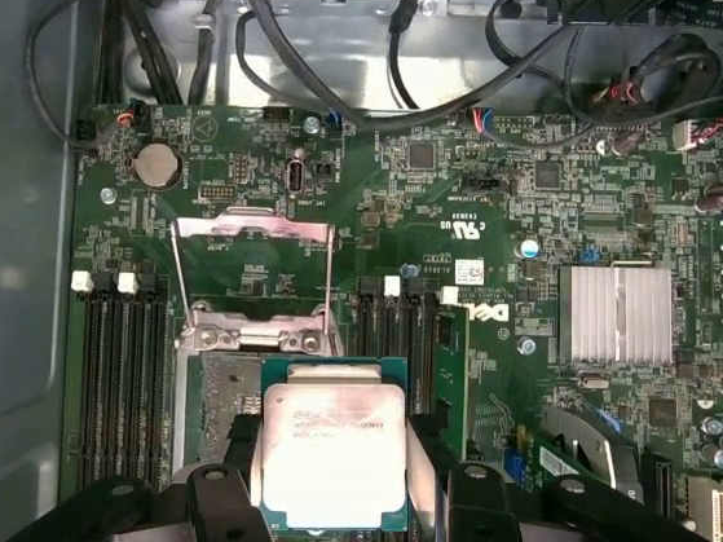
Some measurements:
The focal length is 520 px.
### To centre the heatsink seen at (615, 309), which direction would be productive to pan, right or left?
right

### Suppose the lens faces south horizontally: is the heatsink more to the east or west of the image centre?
west

